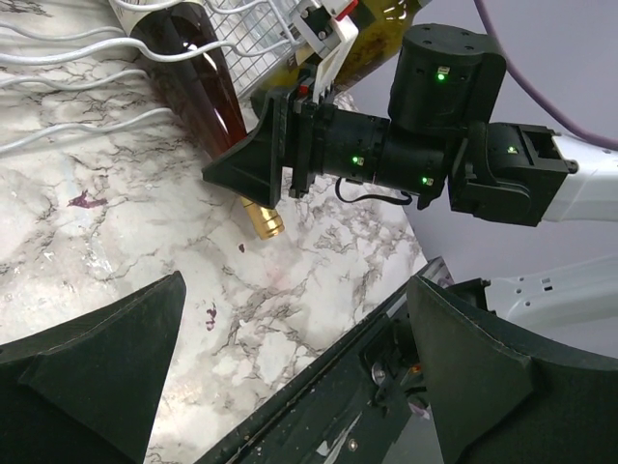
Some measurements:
how far left or right do the fingers have to go to be in line with the gold cap @ (266, 221)
I need it in m.
left 0.037 meters
how far left or right do the fingers have to go to be in line with the wine bottle @ (196, 87)
I need it in m.
left 0.098 meters
would 0.37 meters of forward travel leave the gripper short of the gold cap @ (266, 221)
True or false?
false
